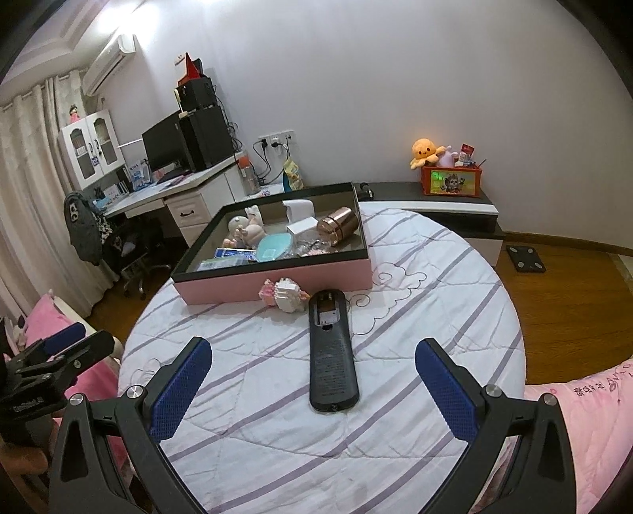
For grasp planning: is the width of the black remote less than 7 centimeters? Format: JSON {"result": true}
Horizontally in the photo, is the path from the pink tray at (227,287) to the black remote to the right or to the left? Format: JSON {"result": "right"}
